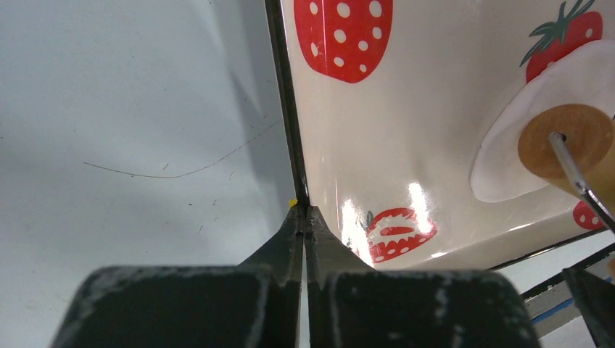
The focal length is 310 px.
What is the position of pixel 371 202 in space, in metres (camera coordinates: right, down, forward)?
(0.035, 0.016, 0.177)

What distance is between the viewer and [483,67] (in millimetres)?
150

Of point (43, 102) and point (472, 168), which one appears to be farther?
point (472, 168)

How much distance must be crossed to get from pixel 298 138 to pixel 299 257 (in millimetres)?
67

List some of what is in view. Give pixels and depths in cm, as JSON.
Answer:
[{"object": "flat white dumpling wrapper", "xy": [497, 163], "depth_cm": 18.7}]

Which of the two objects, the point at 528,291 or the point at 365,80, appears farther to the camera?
the point at 528,291

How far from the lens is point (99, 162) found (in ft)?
0.41

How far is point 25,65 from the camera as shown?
10.3 centimetres

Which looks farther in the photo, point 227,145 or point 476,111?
point 476,111

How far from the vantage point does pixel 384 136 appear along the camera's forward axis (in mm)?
156

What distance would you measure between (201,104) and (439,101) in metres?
0.11

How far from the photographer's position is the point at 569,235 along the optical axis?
247 millimetres

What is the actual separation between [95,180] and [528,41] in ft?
0.68

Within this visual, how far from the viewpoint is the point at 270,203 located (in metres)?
0.16

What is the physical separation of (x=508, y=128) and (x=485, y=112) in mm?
21

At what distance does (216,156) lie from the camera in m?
0.14

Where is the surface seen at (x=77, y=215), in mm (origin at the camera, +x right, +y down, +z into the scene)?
(-101, 18, 135)

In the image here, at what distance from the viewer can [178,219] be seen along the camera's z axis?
150 millimetres
